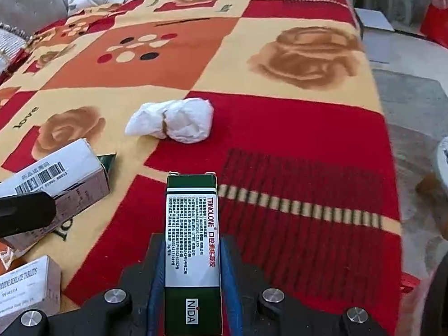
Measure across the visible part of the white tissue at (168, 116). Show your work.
Real size ≈ 7.5 cm
Edges: (135, 112), (211, 123)
Size in the image = √((211 − 135)² + (123 − 112)²) = 77 px
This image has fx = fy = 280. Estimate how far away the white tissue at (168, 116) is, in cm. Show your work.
Depth = focal length × real size ÷ size in the image = 280 × 7.5 ÷ 77 = 27.3 cm
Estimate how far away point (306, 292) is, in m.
0.158
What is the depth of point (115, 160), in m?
0.279
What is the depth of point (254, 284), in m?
0.086
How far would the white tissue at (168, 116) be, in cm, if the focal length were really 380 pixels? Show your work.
Depth = focal length × real size ÷ size in the image = 380 × 7.5 ÷ 77 = 37.0 cm
